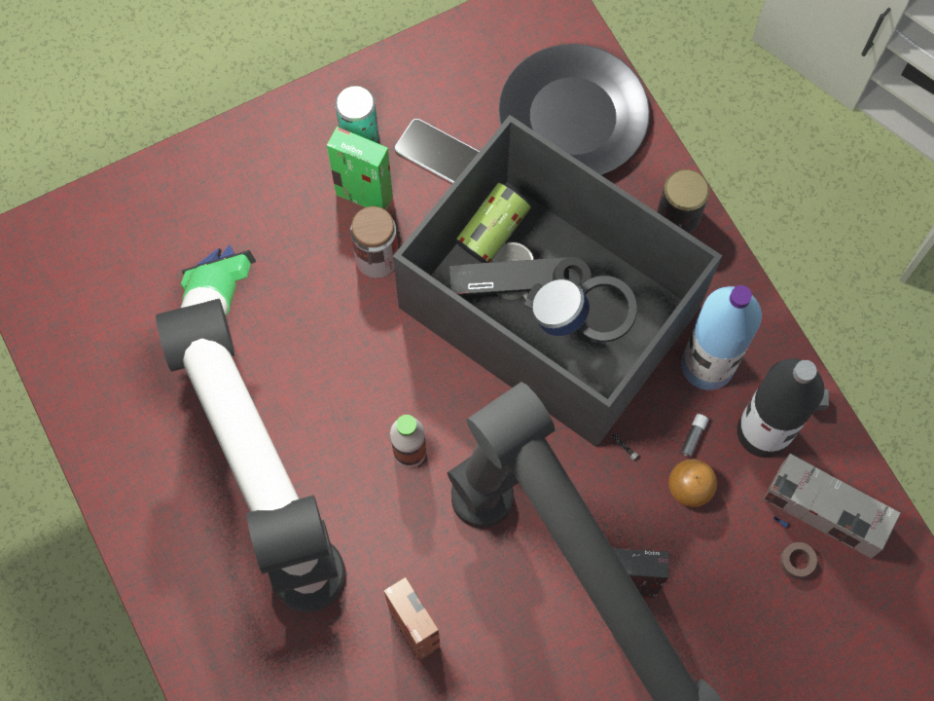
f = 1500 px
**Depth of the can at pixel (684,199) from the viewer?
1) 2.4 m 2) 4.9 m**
1)

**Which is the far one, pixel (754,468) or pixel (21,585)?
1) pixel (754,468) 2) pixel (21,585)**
2)

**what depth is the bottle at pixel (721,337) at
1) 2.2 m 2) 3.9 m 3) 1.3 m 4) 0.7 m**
1)

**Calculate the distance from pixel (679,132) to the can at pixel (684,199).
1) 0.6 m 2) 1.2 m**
2)

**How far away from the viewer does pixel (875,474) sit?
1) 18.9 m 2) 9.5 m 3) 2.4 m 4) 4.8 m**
3)

